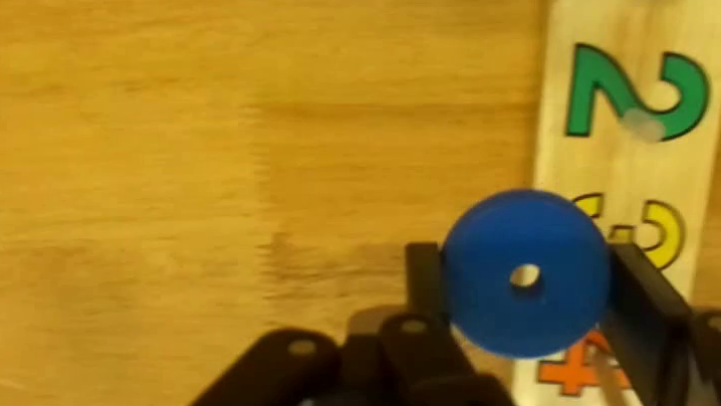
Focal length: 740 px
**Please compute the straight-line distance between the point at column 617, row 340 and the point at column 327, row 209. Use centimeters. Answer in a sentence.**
A string stretched from the point at column 617, row 340 to the point at column 327, row 209 would measure 11.5 centimeters.

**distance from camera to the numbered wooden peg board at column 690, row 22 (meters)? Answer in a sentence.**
In camera coordinates, the numbered wooden peg board at column 690, row 22 has a depth of 0.220 meters.

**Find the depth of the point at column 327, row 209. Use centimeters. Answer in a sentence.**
In this image, the depth of the point at column 327, row 209 is roughly 25.0 centimeters.

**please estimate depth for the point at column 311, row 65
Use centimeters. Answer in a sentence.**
From where the picture was taken, the point at column 311, row 65 is about 23.6 centimeters away.

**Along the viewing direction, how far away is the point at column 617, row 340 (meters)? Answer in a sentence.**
The point at column 617, row 340 sits 0.162 meters from the camera.

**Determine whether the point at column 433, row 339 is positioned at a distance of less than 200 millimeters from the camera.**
yes

